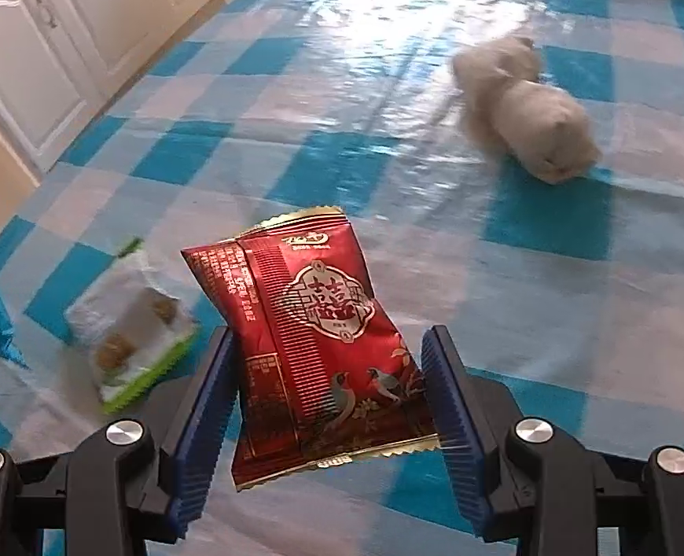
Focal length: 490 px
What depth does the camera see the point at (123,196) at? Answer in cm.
I'd estimate 28.3 cm.

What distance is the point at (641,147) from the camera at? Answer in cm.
Around 20.8 cm.

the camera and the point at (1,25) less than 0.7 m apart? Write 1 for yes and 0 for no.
0

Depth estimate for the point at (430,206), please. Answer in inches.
I'd estimate 8.6 in.

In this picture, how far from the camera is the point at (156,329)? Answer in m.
Somewhere near 0.202 m.

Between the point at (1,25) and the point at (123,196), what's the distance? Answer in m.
About 1.306 m apart.

